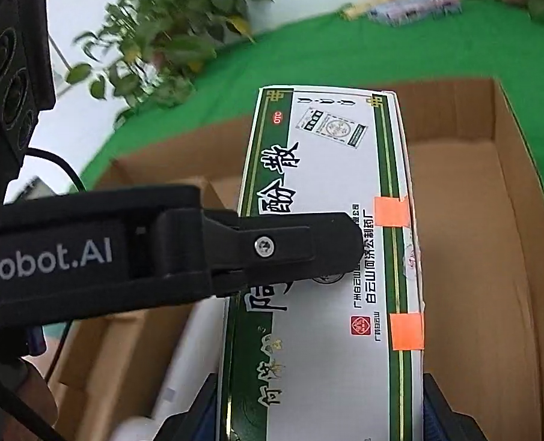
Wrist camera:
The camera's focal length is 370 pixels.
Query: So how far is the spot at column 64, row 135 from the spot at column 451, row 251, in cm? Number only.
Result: 199.2
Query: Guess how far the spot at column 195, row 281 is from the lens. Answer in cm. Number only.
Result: 8.4
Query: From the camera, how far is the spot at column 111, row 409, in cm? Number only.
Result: 23.8
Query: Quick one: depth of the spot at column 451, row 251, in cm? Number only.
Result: 27.7
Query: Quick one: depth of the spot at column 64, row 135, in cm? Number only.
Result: 173.2
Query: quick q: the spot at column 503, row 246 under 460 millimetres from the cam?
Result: yes
